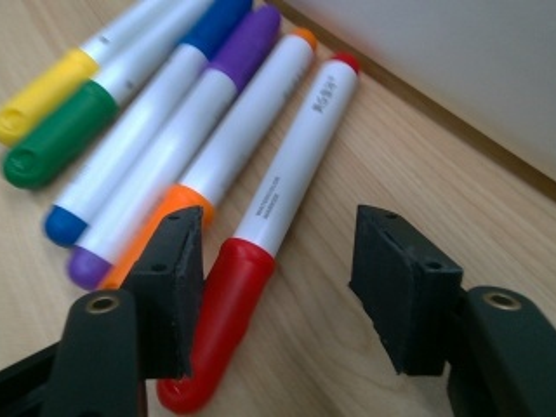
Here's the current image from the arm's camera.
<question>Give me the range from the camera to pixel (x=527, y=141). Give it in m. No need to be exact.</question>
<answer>0.12 m</answer>
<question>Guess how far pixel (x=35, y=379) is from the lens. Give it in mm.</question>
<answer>58 mm</answer>
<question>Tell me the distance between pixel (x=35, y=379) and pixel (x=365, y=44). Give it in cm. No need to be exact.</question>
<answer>15 cm</answer>
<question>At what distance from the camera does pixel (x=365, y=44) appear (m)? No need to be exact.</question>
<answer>0.15 m</answer>
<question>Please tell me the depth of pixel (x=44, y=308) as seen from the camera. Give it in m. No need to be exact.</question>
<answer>0.11 m</answer>
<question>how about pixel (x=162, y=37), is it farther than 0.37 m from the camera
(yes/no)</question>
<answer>No</answer>
